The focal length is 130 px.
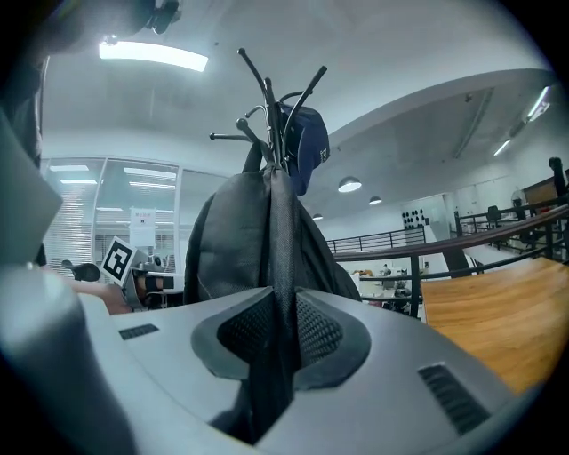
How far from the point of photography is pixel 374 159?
326.9 centimetres

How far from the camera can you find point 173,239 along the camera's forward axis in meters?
1.372

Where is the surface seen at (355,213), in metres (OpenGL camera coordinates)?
(3.284, 0.454, -5.965)

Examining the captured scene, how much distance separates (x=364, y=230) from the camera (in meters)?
5.747

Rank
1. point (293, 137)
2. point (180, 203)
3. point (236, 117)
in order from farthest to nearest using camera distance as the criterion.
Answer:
point (236, 117) → point (180, 203) → point (293, 137)

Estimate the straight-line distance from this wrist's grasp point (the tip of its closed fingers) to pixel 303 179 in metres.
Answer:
0.235

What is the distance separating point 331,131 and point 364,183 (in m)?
3.922

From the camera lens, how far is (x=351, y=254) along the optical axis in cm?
109.8

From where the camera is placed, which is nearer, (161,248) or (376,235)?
(161,248)

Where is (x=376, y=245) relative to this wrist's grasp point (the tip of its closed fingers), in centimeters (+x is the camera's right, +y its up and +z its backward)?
(413.9, -97.1, -532.5)

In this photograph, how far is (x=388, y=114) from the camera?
82.3 cm

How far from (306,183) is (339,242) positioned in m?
6.935

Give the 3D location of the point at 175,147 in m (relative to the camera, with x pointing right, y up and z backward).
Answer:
(-1.573, 1.077, -1.453)

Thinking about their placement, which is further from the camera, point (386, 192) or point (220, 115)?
point (386, 192)

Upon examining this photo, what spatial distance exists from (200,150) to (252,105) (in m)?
1.069

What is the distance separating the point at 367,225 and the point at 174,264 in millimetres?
6713

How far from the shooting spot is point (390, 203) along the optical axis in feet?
16.766

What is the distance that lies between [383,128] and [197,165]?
3.830 meters

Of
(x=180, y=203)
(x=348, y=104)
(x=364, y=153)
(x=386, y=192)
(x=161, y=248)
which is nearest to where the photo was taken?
(x=348, y=104)

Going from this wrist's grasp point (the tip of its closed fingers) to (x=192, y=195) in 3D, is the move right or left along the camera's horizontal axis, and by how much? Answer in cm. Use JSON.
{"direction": "left", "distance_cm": 133.7}

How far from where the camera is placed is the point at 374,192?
4.678m

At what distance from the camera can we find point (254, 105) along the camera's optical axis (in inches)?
66.11

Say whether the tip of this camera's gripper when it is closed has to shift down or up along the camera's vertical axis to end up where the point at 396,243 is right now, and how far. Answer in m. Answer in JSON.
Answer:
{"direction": "down", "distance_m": 0.873}

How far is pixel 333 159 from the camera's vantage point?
3.459 meters

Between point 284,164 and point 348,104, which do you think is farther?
point 348,104

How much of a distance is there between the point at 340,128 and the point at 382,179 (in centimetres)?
408.6

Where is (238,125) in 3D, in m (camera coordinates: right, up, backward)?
(-0.080, 0.167, -0.194)
